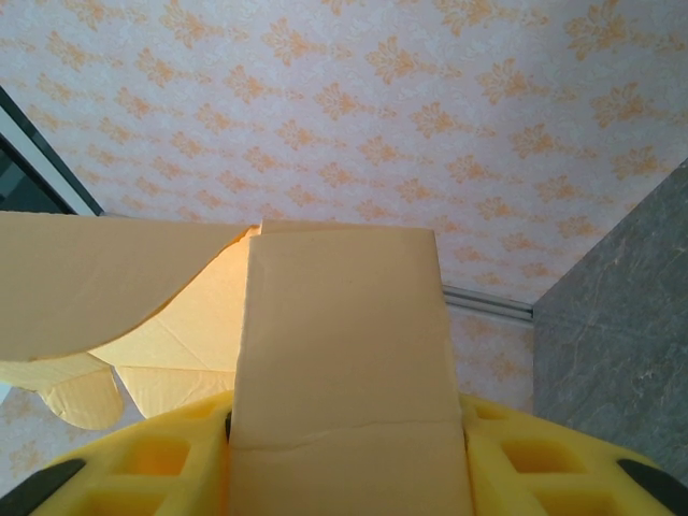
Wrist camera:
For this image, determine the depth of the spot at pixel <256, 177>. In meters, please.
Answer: ~0.705 m
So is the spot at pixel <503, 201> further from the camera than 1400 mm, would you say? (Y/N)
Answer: N
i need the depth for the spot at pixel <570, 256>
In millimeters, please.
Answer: ~684 mm
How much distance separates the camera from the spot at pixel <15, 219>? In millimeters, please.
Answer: ~105 mm
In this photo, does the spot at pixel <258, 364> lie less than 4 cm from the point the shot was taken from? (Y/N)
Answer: N
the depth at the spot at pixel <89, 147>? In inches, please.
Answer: ~29.1 in
